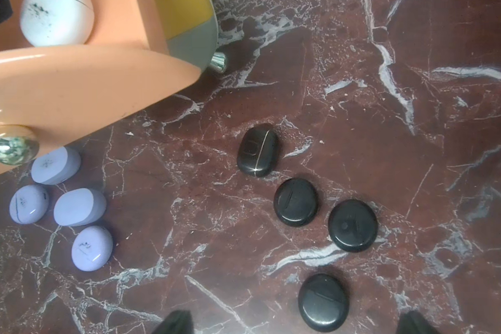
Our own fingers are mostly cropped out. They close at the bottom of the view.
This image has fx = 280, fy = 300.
Fingers up or down in cam image for the metal knob at pixel (14,146) - up
gripper approach offset of the metal knob at pixel (14,146) - 0.085 m
fingertip-to-metal knob at pixel (14,146) lateral offset - left 0.160 m
